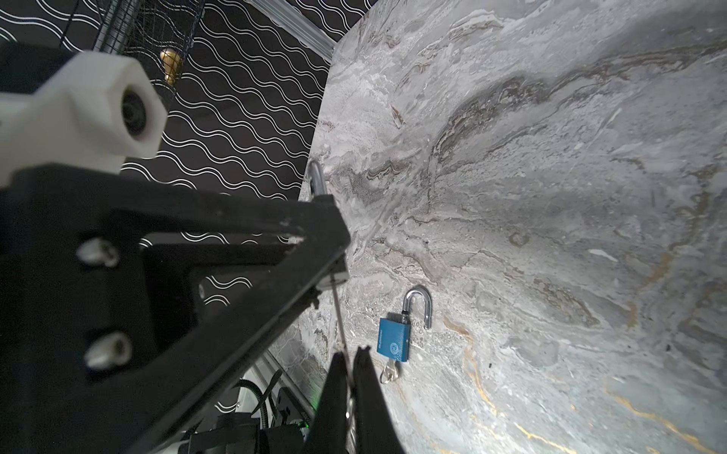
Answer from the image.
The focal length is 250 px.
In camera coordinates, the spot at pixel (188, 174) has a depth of 21 inches.
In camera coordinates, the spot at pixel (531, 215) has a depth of 8 inches.
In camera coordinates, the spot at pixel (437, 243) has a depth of 11 inches.
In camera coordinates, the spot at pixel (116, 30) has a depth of 17 inches.
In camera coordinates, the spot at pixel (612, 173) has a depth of 7 inches.
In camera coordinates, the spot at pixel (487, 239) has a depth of 9 inches.
